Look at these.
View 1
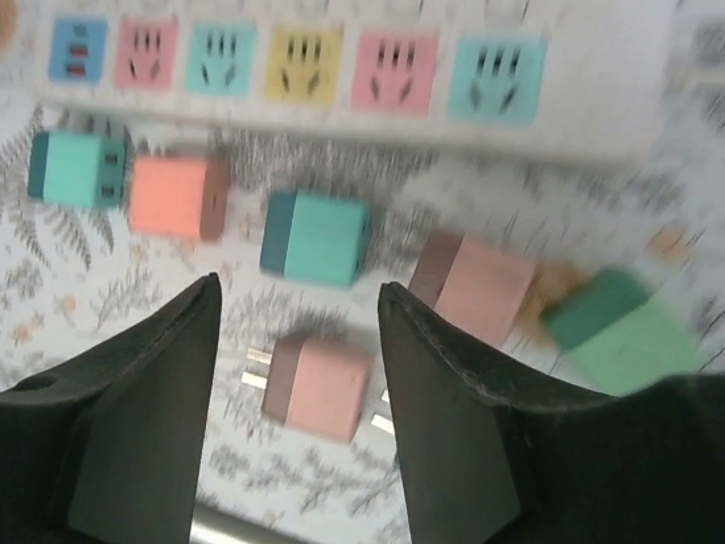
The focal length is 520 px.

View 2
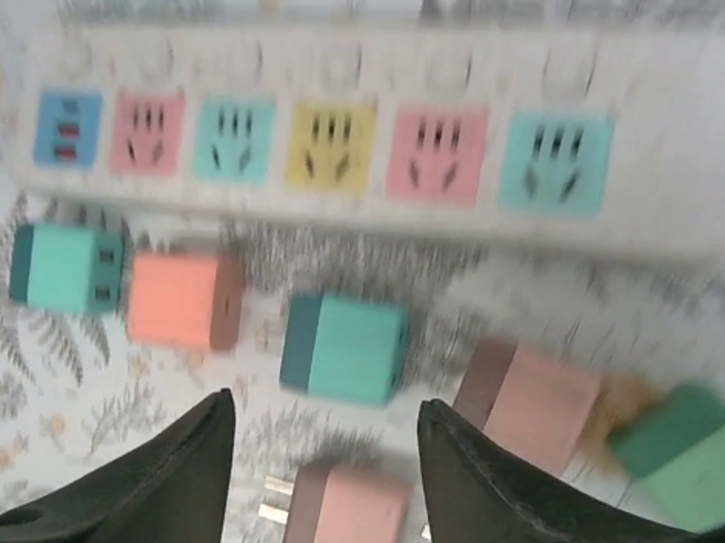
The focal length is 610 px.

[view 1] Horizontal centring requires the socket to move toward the left.
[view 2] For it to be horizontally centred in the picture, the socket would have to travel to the left.
